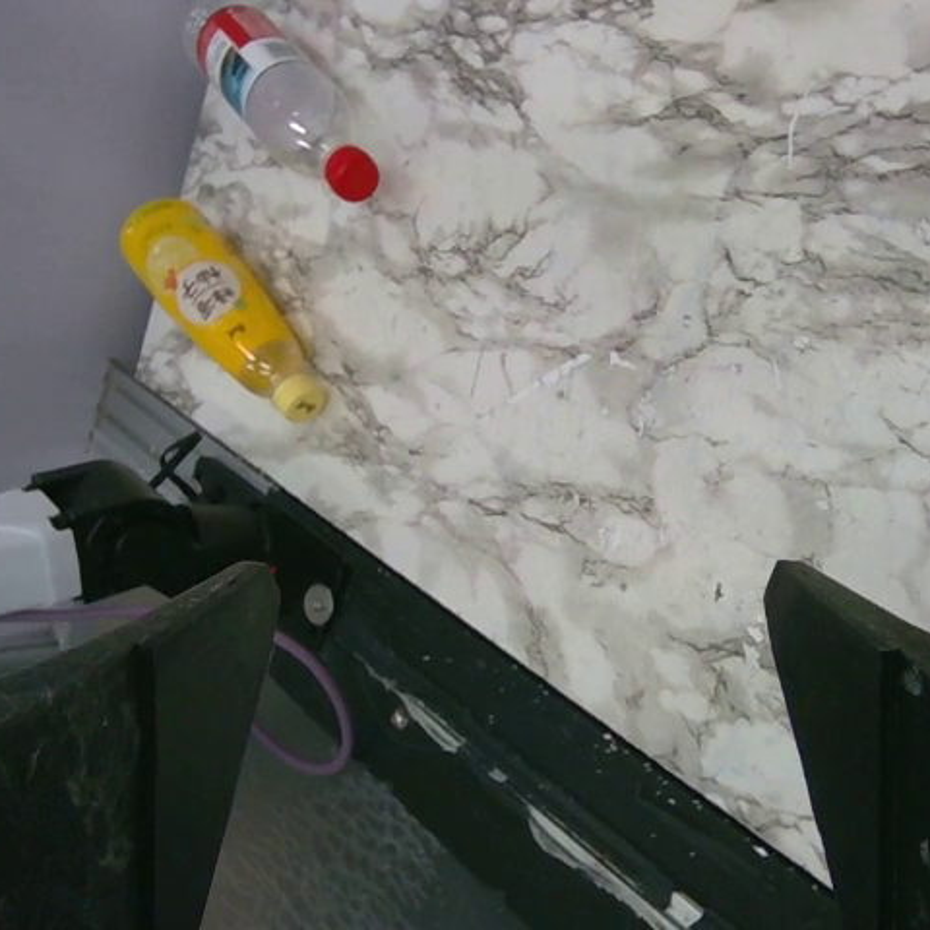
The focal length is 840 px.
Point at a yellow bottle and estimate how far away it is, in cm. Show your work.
Position in the image: (186, 262)
Edge pixels: (194, 340), (258, 285)
Apparent size = sqrt((258 - 194)**2 + (340 - 285)**2) = 84 px
Real size ~ 5.9 cm
Distance = focal length * real size / apparent size = 840 * 5.9 / 84 = 59.0 cm
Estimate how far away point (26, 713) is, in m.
0.081
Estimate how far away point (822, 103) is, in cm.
38.1
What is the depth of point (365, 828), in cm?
54.1
